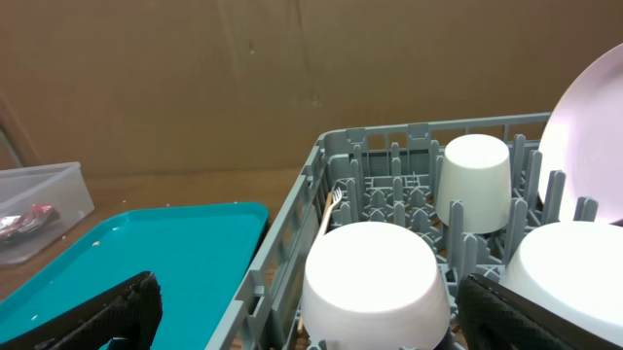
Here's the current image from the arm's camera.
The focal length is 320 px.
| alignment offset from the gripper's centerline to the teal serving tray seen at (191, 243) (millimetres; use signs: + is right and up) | (-175, -215) |
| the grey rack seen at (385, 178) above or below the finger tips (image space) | above |
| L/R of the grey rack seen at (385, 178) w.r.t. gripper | right |
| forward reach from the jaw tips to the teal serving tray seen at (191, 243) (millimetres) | 306 |
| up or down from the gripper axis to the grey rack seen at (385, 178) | down |
